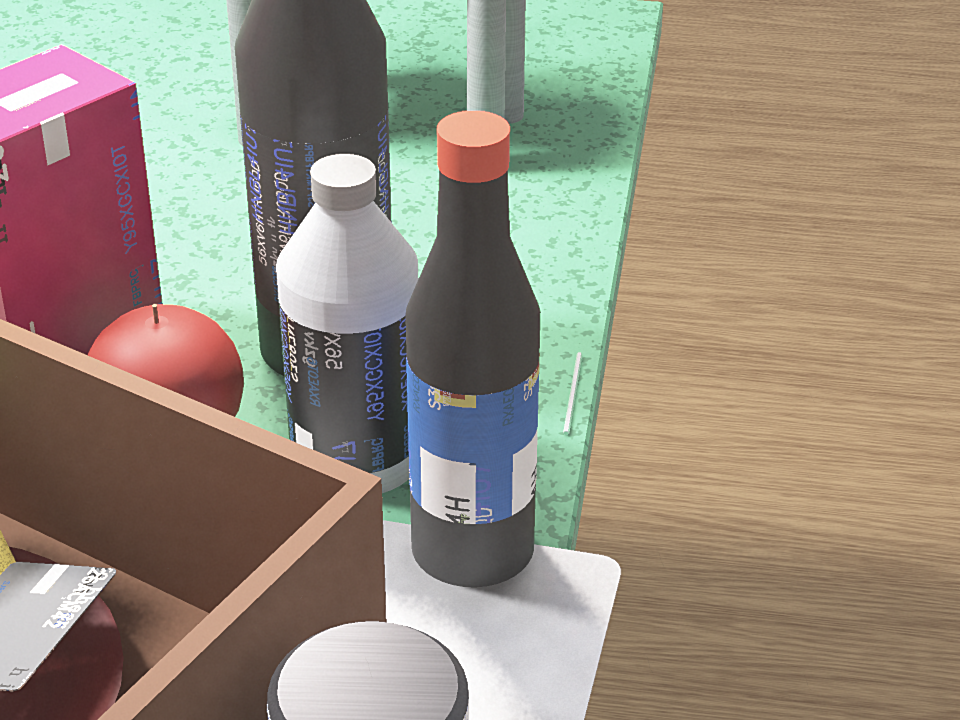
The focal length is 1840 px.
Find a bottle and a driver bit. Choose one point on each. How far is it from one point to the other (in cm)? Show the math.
Bottle: pixel (473, 371), depth ≈ 79.7 cm
Driver bit: pixel (572, 394), depth ≈ 99.2 cm
Difference across the image ≈ 5.4 cm
Depth difference = 99.2 - 79.7 = 19.5 cm
Straight-line distance = √(difference across the image² + depth difference²) = √(5.4² + 19.5²) = 20.2 cm
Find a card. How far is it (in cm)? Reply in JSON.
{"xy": [41, 613], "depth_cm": 78.0}
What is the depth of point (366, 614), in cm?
78.0
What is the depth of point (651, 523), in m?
2.21
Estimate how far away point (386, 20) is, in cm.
136.1
